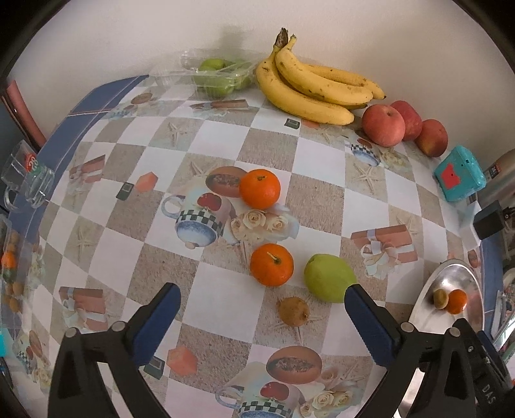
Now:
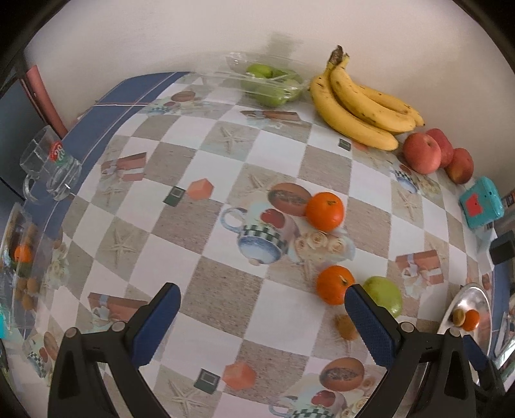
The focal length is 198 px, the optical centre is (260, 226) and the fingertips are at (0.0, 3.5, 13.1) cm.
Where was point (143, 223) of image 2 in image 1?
[99, 218]
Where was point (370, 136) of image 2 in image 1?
[320, 111]
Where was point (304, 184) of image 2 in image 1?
[243, 165]
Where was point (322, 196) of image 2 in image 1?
[253, 173]
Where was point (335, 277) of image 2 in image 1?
[266, 255]
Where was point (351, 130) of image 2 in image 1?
[298, 108]
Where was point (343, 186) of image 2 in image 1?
[286, 163]
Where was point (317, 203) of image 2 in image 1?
[247, 180]
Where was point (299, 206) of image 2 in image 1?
[236, 187]
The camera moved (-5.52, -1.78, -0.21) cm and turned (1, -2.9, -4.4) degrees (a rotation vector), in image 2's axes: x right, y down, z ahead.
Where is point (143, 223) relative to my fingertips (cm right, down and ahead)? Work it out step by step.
In image 1: (99, 218)
Lens distortion: too large to triangulate
Estimated depth ≈ 20.1 cm
Right of the camera ≈ -13.7 cm
Down from the camera ≈ -0.4 cm
From the fingertips = (right, down, depth) - fingertips = (-13.7, -0.4, 20.1) - (0.0, 3.5, 13.1) = (-13.7, -3.9, 7.0) cm
Would the fingertips close on that exact spot? no
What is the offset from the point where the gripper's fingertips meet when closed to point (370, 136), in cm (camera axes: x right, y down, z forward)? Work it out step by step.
In image 1: (320, 111)
Lens distortion: too large to triangulate
Estimated depth ≈ 24.3 cm
Right of the camera ≈ 16.7 cm
Down from the camera ≈ -13.7 cm
From the fingertips = (right, down, depth) - fingertips = (16.7, -13.7, 24.3) - (0.0, 3.5, 13.1) = (16.7, -17.2, 11.2) cm
Would the fingertips close on that exact spot? no
